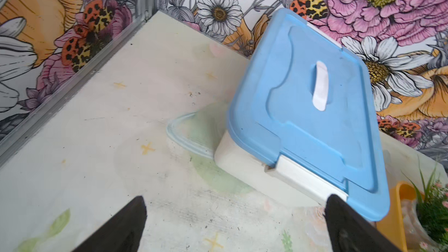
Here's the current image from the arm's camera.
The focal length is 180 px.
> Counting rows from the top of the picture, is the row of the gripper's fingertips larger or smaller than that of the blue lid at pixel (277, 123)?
larger
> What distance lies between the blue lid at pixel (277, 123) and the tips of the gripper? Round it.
0.15 meters
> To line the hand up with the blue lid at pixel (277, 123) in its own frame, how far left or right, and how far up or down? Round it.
right: 0.05 meters, then down: 0.04 meters
